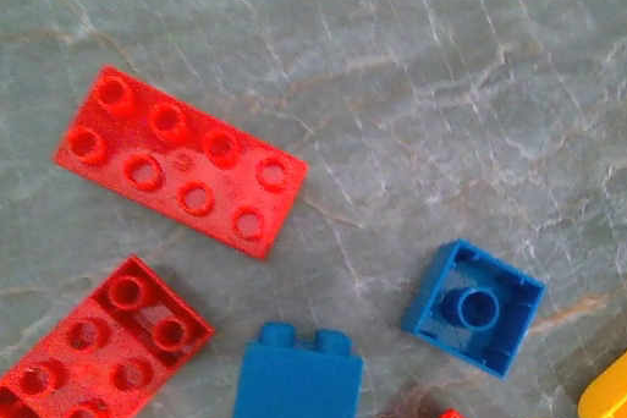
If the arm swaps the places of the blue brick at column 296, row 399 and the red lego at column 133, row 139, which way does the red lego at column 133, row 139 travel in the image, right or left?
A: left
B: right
B
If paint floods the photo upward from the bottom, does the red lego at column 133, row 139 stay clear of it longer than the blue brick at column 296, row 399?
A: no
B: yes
B
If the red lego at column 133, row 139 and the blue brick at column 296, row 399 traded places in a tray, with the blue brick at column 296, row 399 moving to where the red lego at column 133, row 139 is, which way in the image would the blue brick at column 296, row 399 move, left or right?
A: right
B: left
B
